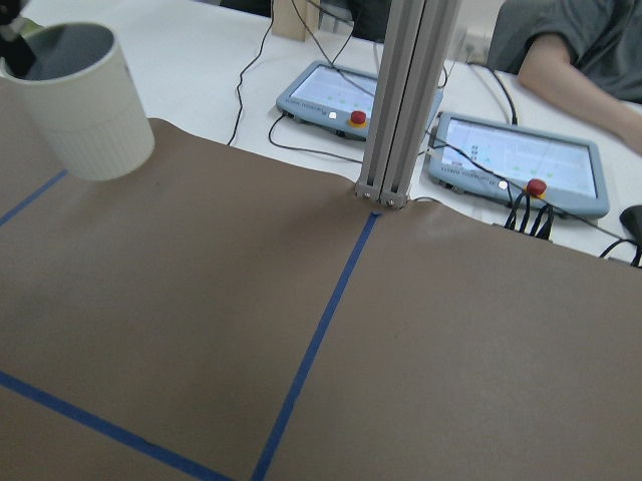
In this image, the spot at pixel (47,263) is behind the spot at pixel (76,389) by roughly 0.07 m.
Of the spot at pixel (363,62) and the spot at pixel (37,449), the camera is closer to the spot at pixel (37,449).
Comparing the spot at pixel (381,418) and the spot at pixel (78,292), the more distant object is the spot at pixel (78,292).
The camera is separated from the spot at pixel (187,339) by 0.42 m.
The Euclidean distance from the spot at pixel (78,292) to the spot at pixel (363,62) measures 0.67 m.
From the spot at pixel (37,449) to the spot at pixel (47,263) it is 0.18 m.
